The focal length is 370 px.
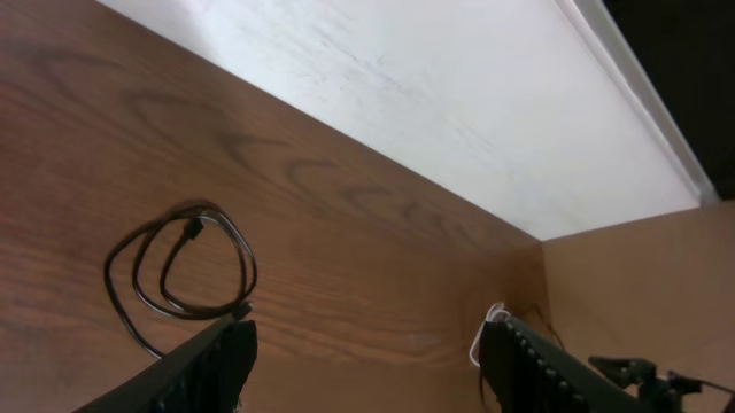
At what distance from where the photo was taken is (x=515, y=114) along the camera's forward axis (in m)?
0.561

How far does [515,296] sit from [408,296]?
36.9cm

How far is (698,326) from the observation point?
742 mm

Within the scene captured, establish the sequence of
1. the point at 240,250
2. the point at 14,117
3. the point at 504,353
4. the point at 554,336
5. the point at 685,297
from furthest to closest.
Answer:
the point at 554,336
the point at 685,297
the point at 240,250
the point at 14,117
the point at 504,353

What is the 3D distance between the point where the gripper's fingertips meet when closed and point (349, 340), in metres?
0.457

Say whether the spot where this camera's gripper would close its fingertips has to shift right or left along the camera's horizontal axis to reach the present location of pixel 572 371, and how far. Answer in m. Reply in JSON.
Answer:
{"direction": "right", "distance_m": 0.038}

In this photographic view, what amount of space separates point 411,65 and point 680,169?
0.577 metres

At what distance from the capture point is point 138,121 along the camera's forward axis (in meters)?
0.413

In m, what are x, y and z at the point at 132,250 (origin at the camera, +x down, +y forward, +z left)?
(0.044, 0.376, 0.242)

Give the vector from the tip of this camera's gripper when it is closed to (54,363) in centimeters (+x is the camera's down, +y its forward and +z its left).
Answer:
(10.0, 22.0, 26.9)

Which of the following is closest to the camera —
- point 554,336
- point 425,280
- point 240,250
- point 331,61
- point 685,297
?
point 240,250

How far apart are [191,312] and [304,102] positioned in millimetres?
330

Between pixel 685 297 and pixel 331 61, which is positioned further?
pixel 685 297

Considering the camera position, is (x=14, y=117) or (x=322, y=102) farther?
(x=322, y=102)

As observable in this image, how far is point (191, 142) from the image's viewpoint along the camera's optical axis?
0.447m

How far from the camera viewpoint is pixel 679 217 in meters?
0.822

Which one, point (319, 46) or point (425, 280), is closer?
point (319, 46)

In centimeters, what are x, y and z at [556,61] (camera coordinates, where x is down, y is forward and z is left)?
(-18.4, 46.6, -23.4)

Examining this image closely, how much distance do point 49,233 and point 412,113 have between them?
46.0cm

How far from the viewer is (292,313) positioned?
477mm

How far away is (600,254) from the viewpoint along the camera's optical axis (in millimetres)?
926

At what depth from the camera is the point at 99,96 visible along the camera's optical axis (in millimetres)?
393

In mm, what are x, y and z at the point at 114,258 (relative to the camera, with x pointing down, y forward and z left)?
(51, 363, 252)

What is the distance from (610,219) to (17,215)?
1.060 metres

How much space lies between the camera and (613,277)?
88.6 cm

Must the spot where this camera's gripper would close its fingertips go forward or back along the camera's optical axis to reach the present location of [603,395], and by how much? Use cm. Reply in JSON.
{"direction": "back", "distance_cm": 3.5}

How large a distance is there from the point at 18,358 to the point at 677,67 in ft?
2.706
